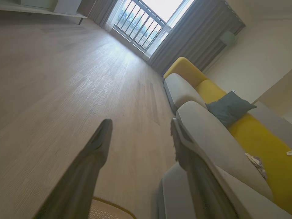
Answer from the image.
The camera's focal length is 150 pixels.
Operator: how far apart the spot at pixel (15, 98) and the yellow sofa at (280, 158)
(in m) Just the number.
Robot: 1.87
Operator: how far apart the spot at pixel (93, 23) and the spot at pixel (223, 9)
(in m) Just the number.
Robot: 2.68
Operator: how far apart the spot at pixel (266, 113) and the spot at pixel (285, 192)
(in m) Just the number.
Robot: 0.98
Operator: how far apart the spot at pixel (195, 79) and the spot at pixel (116, 24)
(in m) Just the number.
Robot: 2.09
Operator: Please report the distance between the lens and the yellow sofa at (280, 158). (in m) Just the number.
Robot: 1.21
Operator: is the spot at pixel (195, 79) behind the spot at pixel (285, 192) depth-wise
Robot: yep
